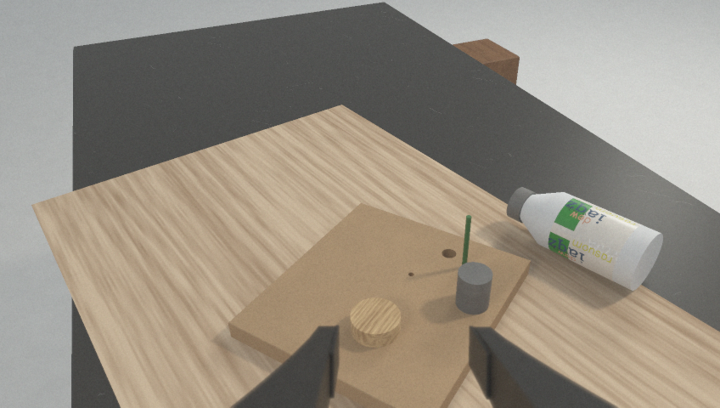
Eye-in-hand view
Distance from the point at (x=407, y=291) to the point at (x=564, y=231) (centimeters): 14.0
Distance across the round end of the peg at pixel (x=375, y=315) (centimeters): 3.6
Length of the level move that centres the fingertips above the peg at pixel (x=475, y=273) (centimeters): 22.7
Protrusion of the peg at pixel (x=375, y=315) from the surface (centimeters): 1.3
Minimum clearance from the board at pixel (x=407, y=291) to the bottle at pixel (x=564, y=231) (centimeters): 2.5
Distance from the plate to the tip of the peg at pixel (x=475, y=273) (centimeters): 3.0
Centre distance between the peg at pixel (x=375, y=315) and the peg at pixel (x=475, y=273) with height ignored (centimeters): 7.8
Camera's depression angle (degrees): 34
